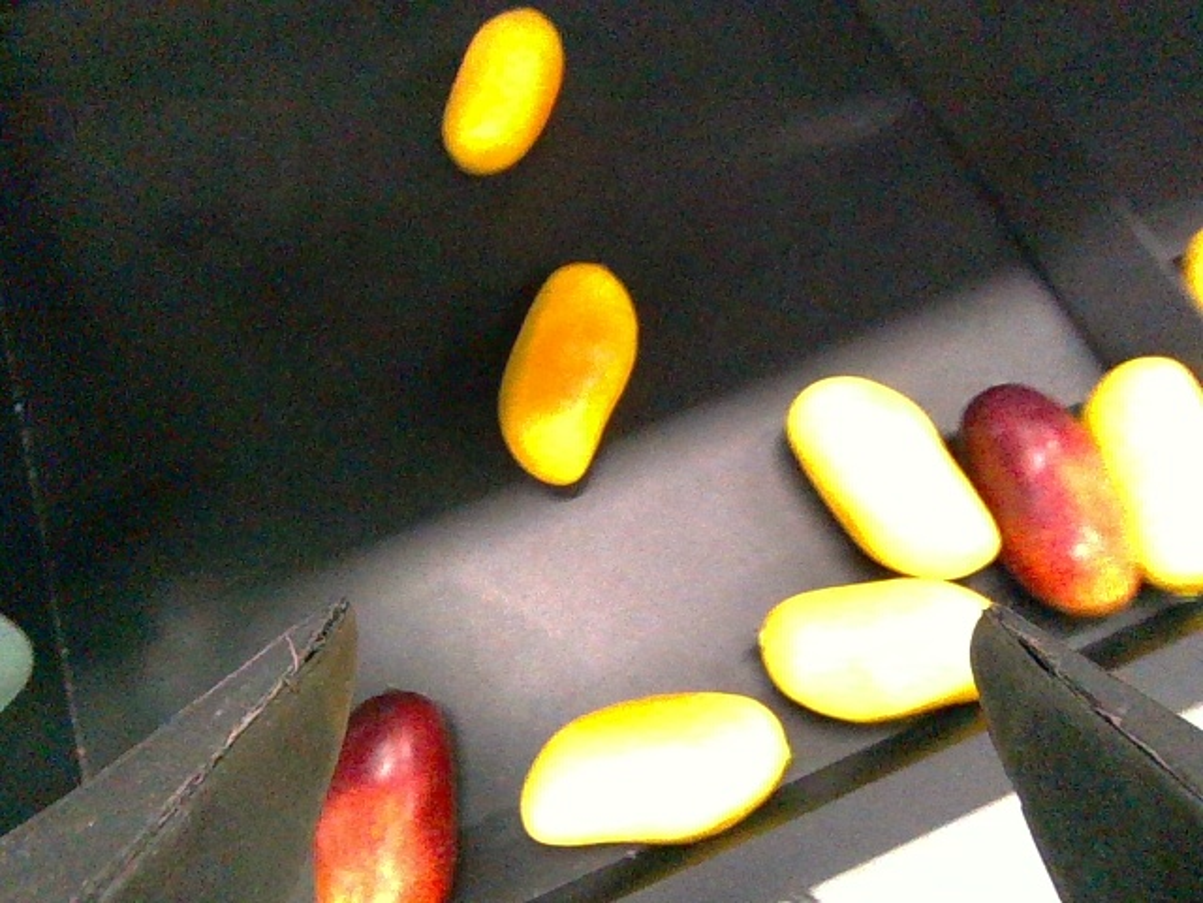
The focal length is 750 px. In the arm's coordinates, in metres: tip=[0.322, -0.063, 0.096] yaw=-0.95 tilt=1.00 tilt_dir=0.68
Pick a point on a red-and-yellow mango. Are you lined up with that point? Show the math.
Red-and-yellow mango: pixel (399, 811)
Spot straight below the gripper: (665, 766)
Gap right in the picture ≈ -0.102 m
Gap up in the picture ≈ -0.017 m
Picture right, in the arm's axes = (cos(yaw), sin(yaw)) = (cos(-0.95), sin(-0.95)) = (0.582, -0.813)
Picture up, in the arm's axes = (-sin(yaw), cos(yaw)) = (0.813, 0.582)
Move = gap right * picture right + gap up * picture up = -0.102 * (0.582, -0.813) + (-0.017) * (0.813, 0.582) = (-0.073, 0.073) m
New position = tip + move = (0.322, -0.063) + (-0.073, 0.073) = (0.249, 0.010) m
Length of the move = sqrt((-0.073)^2 + 0.073^2) = 0.103 m
Lined up (within 0.02 m)? 0.103 >= 0.02, so no
